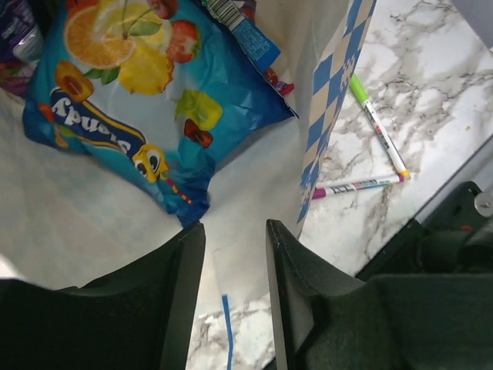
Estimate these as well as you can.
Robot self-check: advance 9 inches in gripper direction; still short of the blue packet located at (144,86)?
No.
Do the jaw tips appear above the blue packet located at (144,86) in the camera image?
No.
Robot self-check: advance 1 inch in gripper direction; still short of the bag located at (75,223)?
Yes.
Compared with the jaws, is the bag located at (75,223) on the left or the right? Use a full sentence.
The bag located at (75,223) lies to the gripper's left.
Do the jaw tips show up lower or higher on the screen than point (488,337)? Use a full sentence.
The jaw tips are higher in the image.
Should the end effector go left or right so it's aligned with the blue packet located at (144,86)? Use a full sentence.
To reach the blue packet located at (144,86), the hand has to go left.
